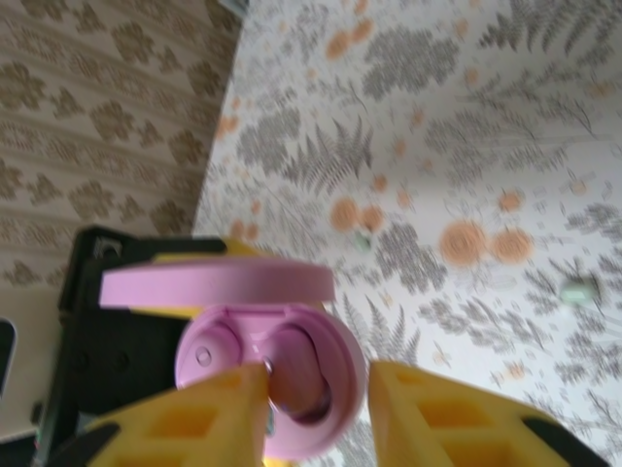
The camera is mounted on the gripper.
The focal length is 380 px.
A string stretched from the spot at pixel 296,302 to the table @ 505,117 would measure 13.1in.
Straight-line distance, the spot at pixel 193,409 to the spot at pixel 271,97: 23.0in.
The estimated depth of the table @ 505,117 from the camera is 13.1in.
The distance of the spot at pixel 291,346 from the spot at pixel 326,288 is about 0.8in.
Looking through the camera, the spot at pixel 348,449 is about 15.1in away.
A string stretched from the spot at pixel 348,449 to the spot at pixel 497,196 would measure 11.3in.
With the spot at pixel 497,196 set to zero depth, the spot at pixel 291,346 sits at -9.2in.
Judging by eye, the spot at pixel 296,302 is 3.0in from the camera.
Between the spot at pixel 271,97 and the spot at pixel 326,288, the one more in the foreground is the spot at pixel 326,288.
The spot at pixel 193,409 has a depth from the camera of 2.8in.
